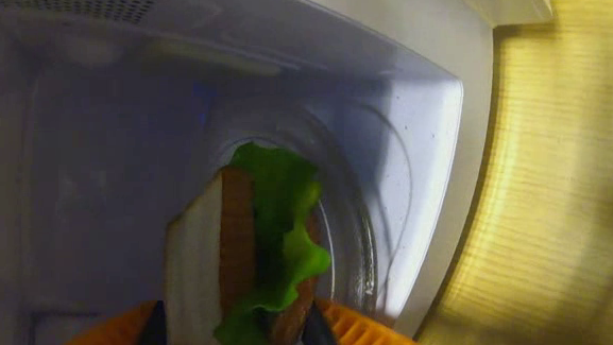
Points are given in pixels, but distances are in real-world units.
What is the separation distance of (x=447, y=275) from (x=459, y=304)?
0.021 metres

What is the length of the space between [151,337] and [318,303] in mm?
72

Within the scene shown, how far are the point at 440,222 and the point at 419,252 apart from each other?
0.71 inches

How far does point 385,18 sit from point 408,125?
0.219 ft

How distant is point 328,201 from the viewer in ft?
0.586

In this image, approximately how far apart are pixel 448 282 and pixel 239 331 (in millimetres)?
122

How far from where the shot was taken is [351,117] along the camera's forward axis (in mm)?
168

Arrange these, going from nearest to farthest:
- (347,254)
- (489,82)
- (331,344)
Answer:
(331,344) < (489,82) < (347,254)

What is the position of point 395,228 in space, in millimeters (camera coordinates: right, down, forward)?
(43, 29, 154)

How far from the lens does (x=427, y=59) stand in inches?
3.97

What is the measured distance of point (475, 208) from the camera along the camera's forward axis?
0.533 feet

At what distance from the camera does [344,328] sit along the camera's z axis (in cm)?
11.7

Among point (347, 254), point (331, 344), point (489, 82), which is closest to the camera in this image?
point (331, 344)

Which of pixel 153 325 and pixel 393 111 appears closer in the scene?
pixel 153 325

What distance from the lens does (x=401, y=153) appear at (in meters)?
0.148

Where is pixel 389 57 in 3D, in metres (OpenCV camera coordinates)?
(0.030, -0.043, 0.107)

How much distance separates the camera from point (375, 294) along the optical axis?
0.157m

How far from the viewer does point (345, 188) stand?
0.564 ft

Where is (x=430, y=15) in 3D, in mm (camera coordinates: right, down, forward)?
(45, -57, 97)

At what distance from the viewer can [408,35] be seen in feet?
0.302

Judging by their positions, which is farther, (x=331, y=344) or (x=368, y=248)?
(x=368, y=248)

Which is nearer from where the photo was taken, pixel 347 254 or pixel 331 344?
pixel 331 344

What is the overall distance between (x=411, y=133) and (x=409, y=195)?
0.102 feet
